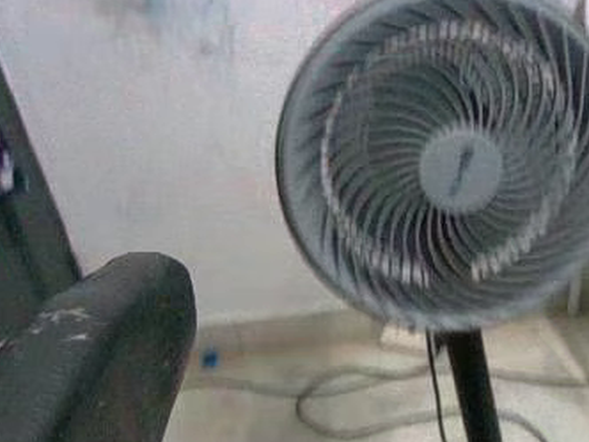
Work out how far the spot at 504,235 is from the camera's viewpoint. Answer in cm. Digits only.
52.7
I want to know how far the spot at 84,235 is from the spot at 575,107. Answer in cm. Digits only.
101.0
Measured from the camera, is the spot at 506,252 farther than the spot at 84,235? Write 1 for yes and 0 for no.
0
